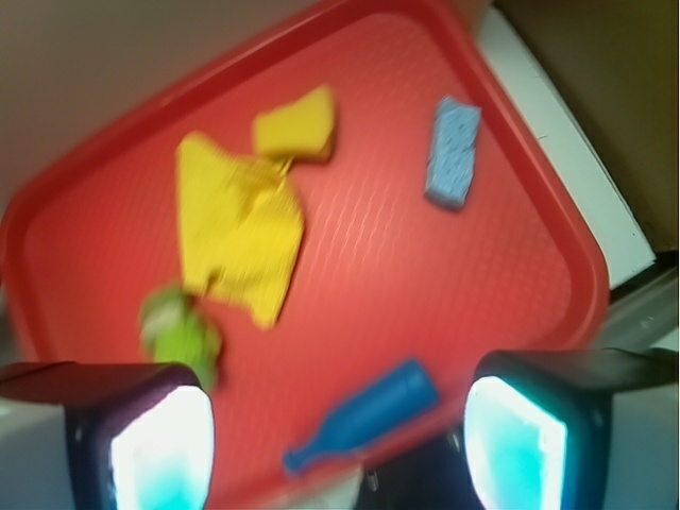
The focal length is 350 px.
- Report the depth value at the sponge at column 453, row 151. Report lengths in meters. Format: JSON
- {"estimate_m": 0.22}
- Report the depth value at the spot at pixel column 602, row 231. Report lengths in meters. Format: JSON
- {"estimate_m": 0.22}
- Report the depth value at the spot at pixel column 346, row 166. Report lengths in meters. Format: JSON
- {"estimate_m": 0.24}
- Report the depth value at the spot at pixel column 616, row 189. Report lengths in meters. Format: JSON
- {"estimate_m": 0.22}
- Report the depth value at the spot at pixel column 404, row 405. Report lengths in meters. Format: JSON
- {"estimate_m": 0.20}
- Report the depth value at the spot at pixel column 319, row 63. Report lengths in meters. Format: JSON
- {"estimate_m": 0.25}
